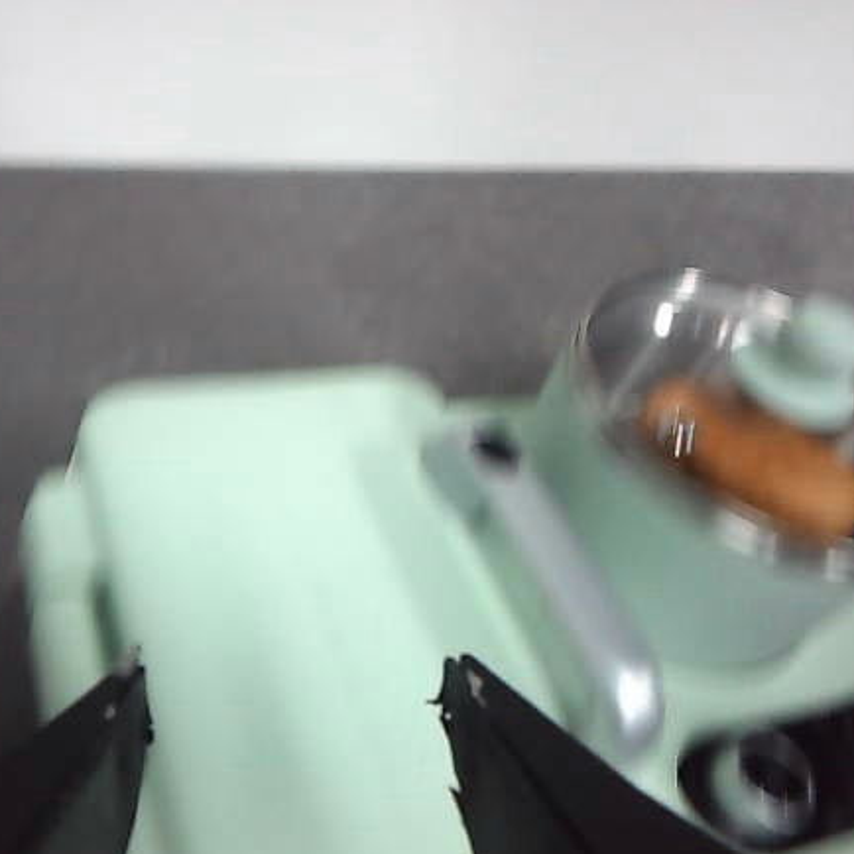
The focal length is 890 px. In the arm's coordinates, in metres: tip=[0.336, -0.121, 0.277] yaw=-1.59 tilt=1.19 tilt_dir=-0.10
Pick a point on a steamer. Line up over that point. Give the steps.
Steamer: at (638, 561)
Where the gripper would land: below the image
Offset right in the image ≈ 0.152 m
Offset up in the image ≈ 0.157 m
Image right, in the arm's axes = (cos(yaw), sin(yaw)) = (cos(-1.59), sin(-1.59)) = (-0.019, -1.000)
Image up, in the arm's axes = (-sin(yaw), cos(yaw)) = (1.000, -0.019)
Move = offset right × image right + offset up × image up = 0.152 × (-0.019, -1.000) + 0.157 × (1.000, -0.019) = (0.154, -0.155) m
Target = tip + move = (0.336, -0.121) + (0.154, -0.155) = (0.490, -0.276) m
Length of the move = √(0.154² + (-0.155)²) = 0.218 m
Already lined up (within 0.02 m)? 0.218 ≥ 0.02, so no
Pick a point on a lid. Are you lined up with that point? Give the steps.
Lid: at (650, 335)
Where the gripper would land: below the image
Offset right in the image ≈ 0.174 m
Offset up in the image ≈ 0.262 m
Image right, in the arm's axes = (cos(yaw), sin(yaw)) = (cos(-1.59), sin(-1.59)) = (-0.019, -1.000)
Image up, in the arm's axes = (-sin(yaw), cos(yaw)) = (1.000, -0.019)
Move = offset right × image right + offset up × image up = 0.174 × (-0.019, -1.000) + 0.262 × (1.000, -0.019) = (0.259, -0.179) m
Target = tip + move = (0.336, -0.121) + (0.259, -0.179) = (0.595, -0.300) m
Length of the move = √(0.259² + (-0.179)²) = 0.315 m
Lined up (within 0.02 m)? 0.315 ≥ 0.02, so no
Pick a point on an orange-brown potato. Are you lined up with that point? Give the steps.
Orange-brown potato: at (750, 449)
Where the gripper would land: below the image
Offset right in the image ≈ 0.190 m
Offset up in the image ≈ 0.188 m
Image right, in the arm's axes = (cos(yaw), sin(yaw)) = (cos(-1.59), sin(-1.59)) = (-0.019, -1.000)
Image up, in the arm's axes = (-sin(yaw), cos(yaw)) = (1.000, -0.019)
Move = offset right × image right + offset up × image up = 0.190 × (-0.019, -1.000) + 0.188 × (1.000, -0.019) = (0.184, -0.194) m
Target = tip + move = (0.336, -0.121) + (0.184, -0.194) = (0.520, -0.315) m
Length of the move = √(0.184² + (-0.194)²) = 0.267 m
Lined up (within 0.02 m)? 0.267 ≥ 0.02, so no
